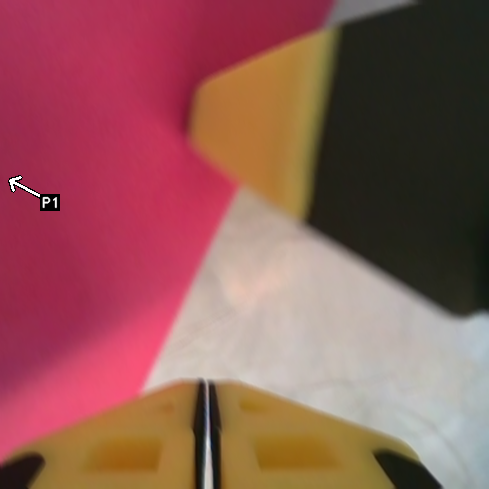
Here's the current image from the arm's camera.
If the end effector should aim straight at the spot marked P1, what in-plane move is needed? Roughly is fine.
39 millimetres left, 41 millimetres up.
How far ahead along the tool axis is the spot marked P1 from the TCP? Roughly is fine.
Approx. 19 millimetres.
